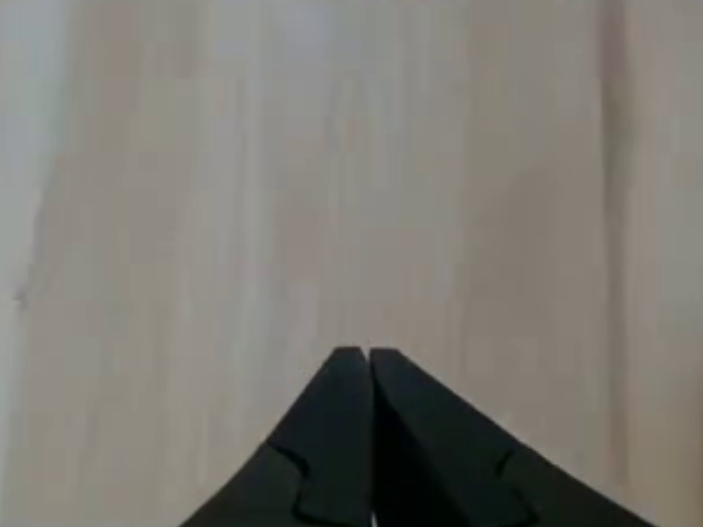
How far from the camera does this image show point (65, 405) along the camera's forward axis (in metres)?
0.227

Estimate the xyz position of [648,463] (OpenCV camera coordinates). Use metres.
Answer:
(0.093, 0.063, 0.245)

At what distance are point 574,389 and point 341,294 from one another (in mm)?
81

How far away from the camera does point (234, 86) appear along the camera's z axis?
0.838ft

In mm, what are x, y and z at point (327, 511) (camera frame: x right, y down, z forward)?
(-2, 20, 62)

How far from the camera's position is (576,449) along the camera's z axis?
243 mm

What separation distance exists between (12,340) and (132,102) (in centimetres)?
8.8

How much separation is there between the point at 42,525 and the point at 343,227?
5.16 inches

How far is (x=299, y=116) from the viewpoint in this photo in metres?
0.256

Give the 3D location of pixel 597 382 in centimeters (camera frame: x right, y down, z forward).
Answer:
(7.9, 3.8, 24.8)

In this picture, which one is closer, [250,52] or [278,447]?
[278,447]

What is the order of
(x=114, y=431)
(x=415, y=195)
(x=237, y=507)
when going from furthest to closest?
(x=415, y=195) → (x=114, y=431) → (x=237, y=507)

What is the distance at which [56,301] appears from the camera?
0.764ft

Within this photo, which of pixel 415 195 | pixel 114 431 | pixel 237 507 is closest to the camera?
pixel 237 507

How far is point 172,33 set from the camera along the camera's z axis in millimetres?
257

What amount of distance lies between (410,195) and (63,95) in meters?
0.123

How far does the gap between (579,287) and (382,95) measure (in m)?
0.093

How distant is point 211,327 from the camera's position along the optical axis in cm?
23.7

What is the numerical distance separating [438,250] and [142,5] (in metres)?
0.135

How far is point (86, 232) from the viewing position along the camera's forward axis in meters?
0.239

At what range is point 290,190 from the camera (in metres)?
0.250

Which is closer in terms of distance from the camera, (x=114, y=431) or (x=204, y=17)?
(x=114, y=431)

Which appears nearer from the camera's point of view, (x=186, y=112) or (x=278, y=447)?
(x=278, y=447)
